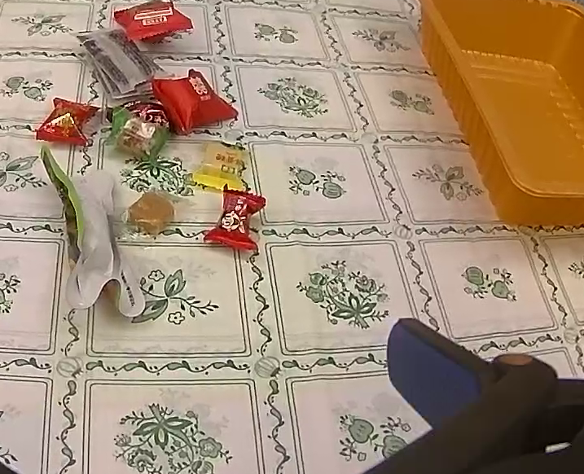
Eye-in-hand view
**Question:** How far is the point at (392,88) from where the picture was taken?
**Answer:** Around 49.3 cm.

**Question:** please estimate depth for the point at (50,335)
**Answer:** 29.7 cm.

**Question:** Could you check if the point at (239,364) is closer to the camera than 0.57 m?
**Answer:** yes

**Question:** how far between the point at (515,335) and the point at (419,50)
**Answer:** Close to 29.6 cm.

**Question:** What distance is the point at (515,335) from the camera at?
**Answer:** About 36.0 cm.

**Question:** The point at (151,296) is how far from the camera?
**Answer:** Roughly 32.7 cm from the viewpoint.

